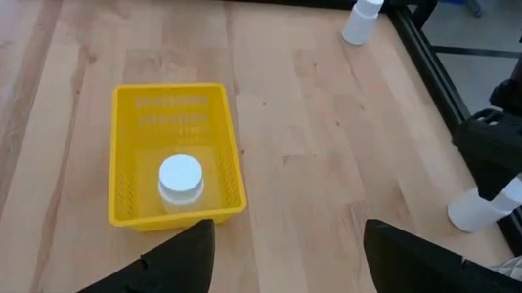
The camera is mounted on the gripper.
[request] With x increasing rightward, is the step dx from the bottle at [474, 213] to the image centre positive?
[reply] no
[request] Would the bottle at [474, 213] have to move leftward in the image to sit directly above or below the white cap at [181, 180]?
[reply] yes
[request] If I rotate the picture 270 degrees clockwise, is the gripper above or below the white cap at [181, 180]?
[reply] above
